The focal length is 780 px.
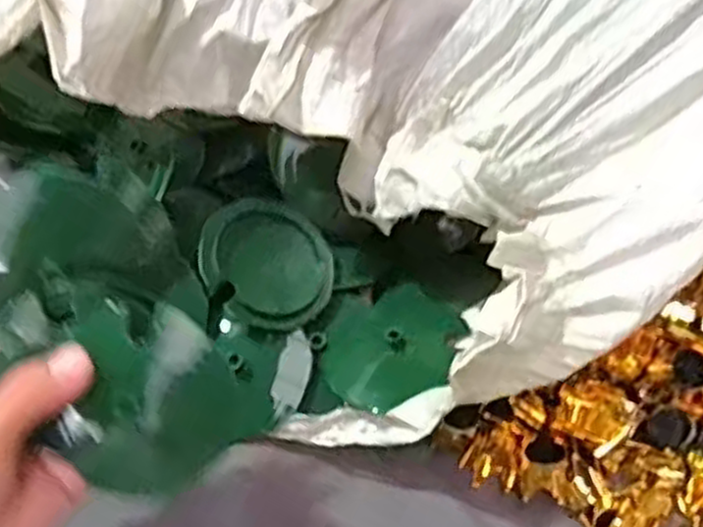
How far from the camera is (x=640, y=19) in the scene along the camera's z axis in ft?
1.287

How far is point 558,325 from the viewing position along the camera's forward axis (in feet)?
1.222

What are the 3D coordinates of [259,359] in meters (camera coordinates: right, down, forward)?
(-0.051, 0.053, 0.415)

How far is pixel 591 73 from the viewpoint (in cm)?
39.4

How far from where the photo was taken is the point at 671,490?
396 mm

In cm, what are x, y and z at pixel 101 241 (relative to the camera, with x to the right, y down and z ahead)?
(-12.1, -0.9, 37.0)

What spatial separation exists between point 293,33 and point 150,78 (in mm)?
87

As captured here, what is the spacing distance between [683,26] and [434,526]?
0.260 metres

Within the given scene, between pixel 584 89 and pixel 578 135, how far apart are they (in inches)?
0.83

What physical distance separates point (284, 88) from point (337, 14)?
0.045 metres

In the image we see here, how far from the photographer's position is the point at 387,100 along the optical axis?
0.441 meters

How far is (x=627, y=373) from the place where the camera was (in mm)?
416

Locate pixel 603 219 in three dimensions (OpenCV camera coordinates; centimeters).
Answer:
(11.3, -1.7, 38.2)

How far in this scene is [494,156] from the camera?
15.83 inches

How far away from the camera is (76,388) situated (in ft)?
0.932

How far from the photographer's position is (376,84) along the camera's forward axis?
43.8cm
